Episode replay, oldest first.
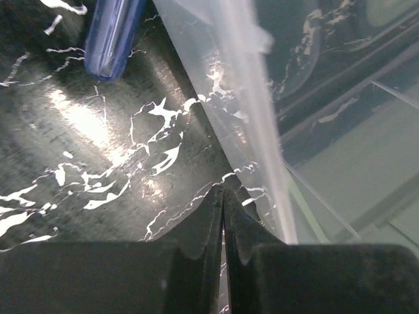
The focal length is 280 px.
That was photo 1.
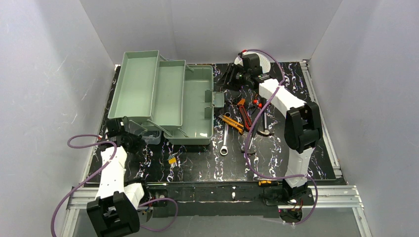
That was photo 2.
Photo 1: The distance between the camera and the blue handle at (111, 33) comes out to 14.3 cm.
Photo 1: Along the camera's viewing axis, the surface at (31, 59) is 14.5 cm out.
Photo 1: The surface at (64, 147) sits 17.5 cm from the camera.
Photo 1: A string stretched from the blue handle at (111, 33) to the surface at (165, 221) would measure 15.6 cm.
